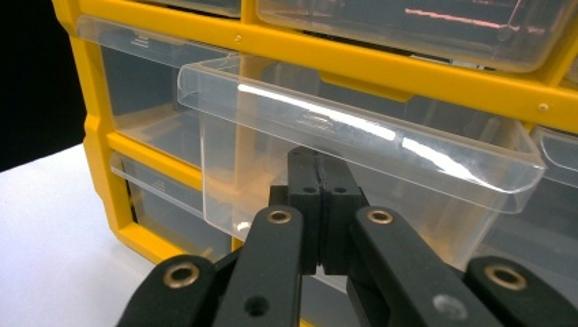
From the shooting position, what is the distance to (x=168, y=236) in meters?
0.259

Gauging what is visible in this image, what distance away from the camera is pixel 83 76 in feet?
0.691

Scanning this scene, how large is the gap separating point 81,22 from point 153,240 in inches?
6.99

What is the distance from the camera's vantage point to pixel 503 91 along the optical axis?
0.101m

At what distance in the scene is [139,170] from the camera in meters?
0.224

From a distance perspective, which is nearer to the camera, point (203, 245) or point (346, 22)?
point (346, 22)

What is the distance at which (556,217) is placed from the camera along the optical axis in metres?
0.115

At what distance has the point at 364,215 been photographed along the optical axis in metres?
0.075

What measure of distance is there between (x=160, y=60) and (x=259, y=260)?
14.4 cm

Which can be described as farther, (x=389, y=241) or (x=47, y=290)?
(x=47, y=290)

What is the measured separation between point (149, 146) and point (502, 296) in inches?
8.58

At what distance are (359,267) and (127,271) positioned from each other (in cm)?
25.6

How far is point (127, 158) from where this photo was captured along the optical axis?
230mm

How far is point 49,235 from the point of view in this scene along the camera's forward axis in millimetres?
286

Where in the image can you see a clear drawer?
(334, 134)

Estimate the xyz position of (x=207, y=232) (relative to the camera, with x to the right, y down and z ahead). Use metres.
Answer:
(-0.061, 0.052, 0.224)

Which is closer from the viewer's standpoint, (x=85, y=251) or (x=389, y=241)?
(x=389, y=241)

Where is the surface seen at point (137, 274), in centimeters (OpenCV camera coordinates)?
(-13.4, 9.9, 26.1)
